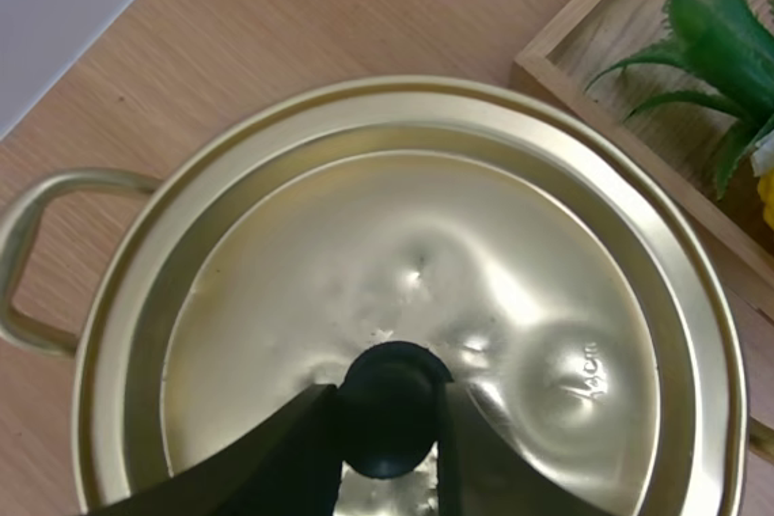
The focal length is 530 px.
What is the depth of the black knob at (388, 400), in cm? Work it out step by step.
True size ≈ 3.3 cm
Opposite edges: (370, 476), (404, 341)
Apparent size = sqrt((404 - 370)^2 + (476 - 341)^2) = 139 px
Depth = focal length * true size / apparent size = 530 * 3.3 / 139 = 12.6 cm
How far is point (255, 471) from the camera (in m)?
0.080
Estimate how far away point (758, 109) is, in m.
0.158
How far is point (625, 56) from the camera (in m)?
0.203
